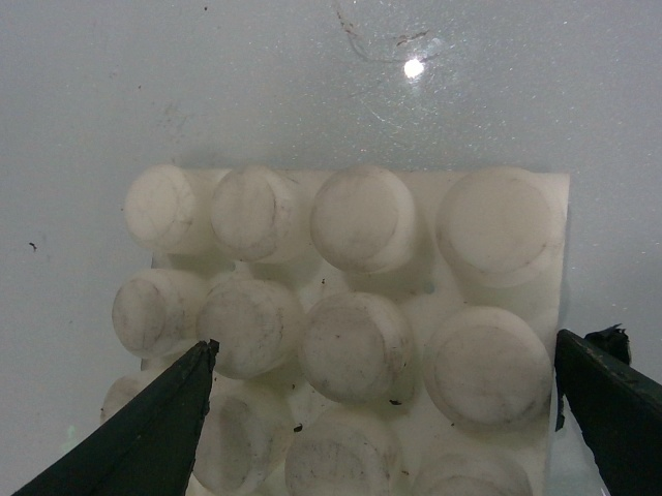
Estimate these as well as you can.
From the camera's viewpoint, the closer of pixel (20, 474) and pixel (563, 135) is pixel (563, 135).
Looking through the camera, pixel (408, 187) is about 10.7 centimeters away.
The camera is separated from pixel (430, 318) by 10.4 centimeters.
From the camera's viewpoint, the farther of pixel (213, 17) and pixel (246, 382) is pixel (213, 17).
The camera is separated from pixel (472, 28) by 12.0 centimeters.
